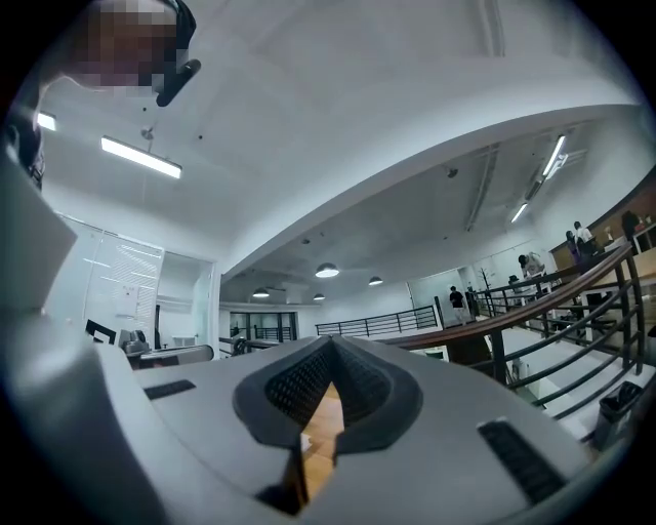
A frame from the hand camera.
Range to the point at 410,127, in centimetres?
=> 100.6 cm
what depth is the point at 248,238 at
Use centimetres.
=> 225.1 cm
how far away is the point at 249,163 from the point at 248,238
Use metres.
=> 1.402 m
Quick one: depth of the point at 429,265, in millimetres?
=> 5934 mm
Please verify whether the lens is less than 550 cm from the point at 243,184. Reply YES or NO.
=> YES
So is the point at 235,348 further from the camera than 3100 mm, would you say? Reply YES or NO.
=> NO
